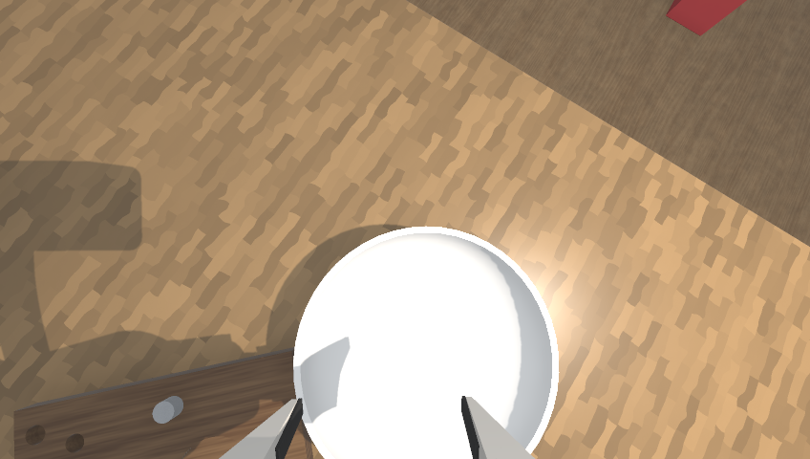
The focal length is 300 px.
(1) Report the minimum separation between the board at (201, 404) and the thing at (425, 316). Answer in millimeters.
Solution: 25
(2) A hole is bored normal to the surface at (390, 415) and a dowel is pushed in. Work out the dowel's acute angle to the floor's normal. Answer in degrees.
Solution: 32
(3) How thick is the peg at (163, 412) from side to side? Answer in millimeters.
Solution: 14
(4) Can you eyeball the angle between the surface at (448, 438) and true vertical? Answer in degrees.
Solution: 52
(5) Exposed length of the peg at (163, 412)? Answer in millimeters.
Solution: 10
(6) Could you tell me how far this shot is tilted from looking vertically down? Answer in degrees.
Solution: 9
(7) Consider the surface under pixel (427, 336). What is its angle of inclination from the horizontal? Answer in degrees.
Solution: 0
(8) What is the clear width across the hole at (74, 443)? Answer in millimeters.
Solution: 12
